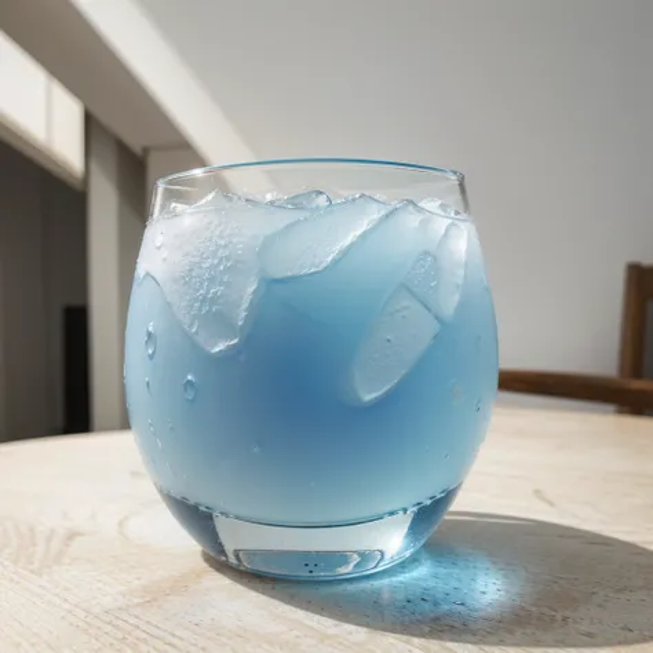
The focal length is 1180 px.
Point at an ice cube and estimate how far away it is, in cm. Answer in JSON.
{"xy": [211, 265], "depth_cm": 26.6}
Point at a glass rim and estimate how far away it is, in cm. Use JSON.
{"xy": [310, 160], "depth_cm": 27.4}
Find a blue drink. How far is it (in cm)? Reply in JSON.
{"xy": [310, 374], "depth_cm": 25.8}
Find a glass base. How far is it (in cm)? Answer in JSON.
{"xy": [313, 539], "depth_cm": 26.6}
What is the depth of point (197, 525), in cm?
27.8
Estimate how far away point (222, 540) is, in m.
0.28
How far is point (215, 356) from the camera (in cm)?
26.3
